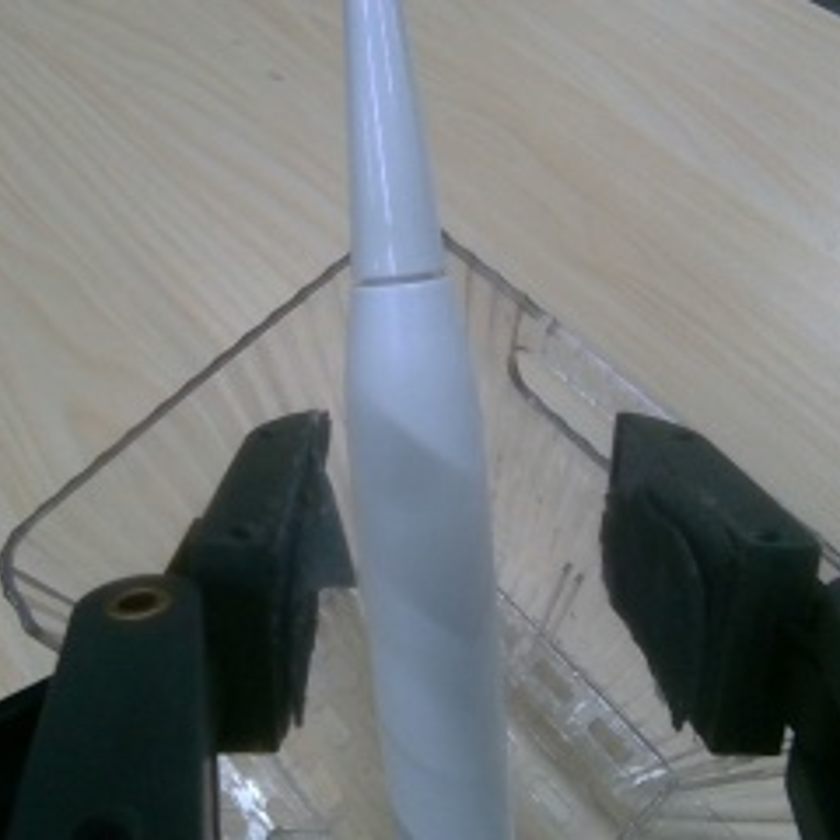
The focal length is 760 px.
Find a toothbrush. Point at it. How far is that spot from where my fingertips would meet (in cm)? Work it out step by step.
Where the fingertips would meet: at (457, 464), depth ≈ 11.2 cm
Toothbrush: at (418, 449), depth ≈ 8.9 cm
Ahead = object depth - fingertip depth = 8.9 - 11.2 = -2.3 cm
Right of the fingertips ≈ -0.6 cm
Down from the fingertips ≈ -0.3 cm
Total distance = √(ahead² + right² + down²) = √((-2.3)² + (-0.6)² + (-0.3)²) = 2.4 cm
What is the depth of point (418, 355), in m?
0.089
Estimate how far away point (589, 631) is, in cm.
20.8
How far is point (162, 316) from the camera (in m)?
0.275
